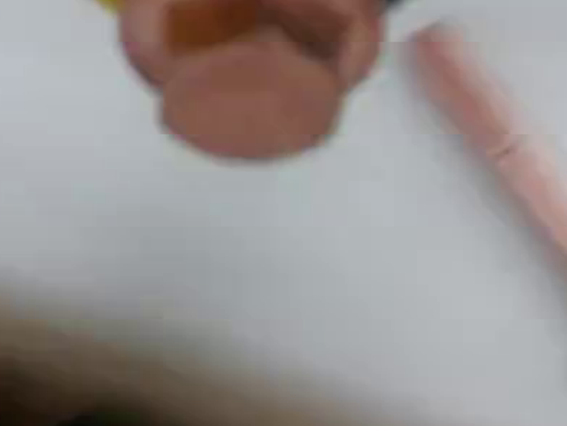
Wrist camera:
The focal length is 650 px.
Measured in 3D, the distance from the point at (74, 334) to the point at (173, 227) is 60mm.
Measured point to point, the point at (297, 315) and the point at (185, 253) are 57mm apart.
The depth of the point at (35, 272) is 271mm.
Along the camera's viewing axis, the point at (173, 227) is 284mm out.
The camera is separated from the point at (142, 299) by 280mm.
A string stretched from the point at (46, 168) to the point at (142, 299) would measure 69mm.
